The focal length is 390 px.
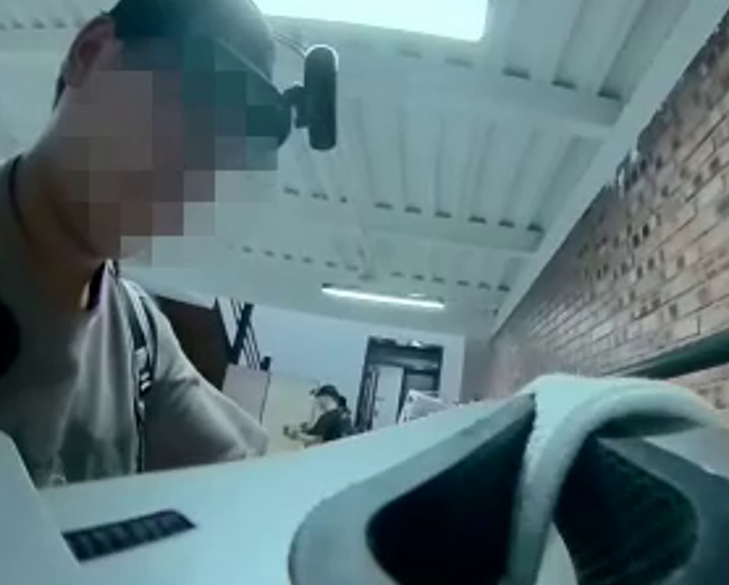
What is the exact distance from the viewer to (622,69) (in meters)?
1.273

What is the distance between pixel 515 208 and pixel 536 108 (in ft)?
4.053

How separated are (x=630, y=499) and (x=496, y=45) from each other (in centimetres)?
179.2

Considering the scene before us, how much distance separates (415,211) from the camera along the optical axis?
3.068 metres

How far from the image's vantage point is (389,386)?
20.738ft

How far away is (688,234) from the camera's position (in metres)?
0.774

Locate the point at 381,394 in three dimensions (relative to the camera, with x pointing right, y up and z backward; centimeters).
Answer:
(21.5, -156.1, -639.0)

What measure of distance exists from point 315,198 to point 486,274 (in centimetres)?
186.4

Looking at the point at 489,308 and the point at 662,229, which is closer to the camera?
the point at 662,229

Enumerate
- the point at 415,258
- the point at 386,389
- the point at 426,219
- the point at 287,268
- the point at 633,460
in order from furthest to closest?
the point at 386,389, the point at 287,268, the point at 415,258, the point at 426,219, the point at 633,460

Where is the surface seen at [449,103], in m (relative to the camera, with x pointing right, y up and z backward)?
(0.326, 0.813, -1.586)

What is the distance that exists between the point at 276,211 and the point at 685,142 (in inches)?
118.72

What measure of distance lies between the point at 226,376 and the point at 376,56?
22.360 ft

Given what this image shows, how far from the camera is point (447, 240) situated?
3052mm

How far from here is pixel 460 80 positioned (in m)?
1.565

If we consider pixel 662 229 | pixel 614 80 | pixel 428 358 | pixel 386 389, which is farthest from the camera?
pixel 386 389

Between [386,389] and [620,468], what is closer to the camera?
[620,468]

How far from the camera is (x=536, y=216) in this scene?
269.0 centimetres

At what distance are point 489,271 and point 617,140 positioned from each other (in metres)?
2.649

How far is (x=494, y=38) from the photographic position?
1.381 meters

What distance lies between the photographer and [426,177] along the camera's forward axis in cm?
256.6

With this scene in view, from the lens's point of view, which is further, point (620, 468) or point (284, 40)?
point (284, 40)

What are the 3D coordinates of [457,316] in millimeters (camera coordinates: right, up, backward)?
(1016, -285, -4499)
